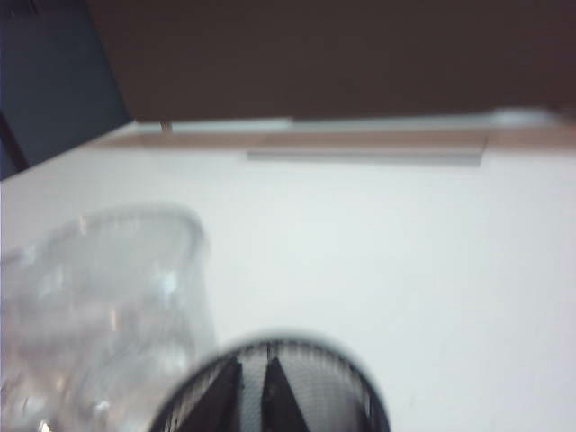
Comparing point x=537, y=79 with point x=74, y=80, the nearer to the camera is point x=537, y=79.
From the look of it, point x=561, y=335 is 0.283 m from the camera.
Looking through the camera, point x=5, y=406 is about 0.244 m away.
For point x=508, y=374 versus point x=375, y=176, closer to the camera is point x=508, y=374.
The distance from the camera to point x=238, y=339 is 0.330 m.
A string stretched from point x=375, y=176 to point x=508, y=374 would measure 0.326 m.
The direct distance between point x=537, y=79 and point x=74, y=80 works out to 3.086 m.
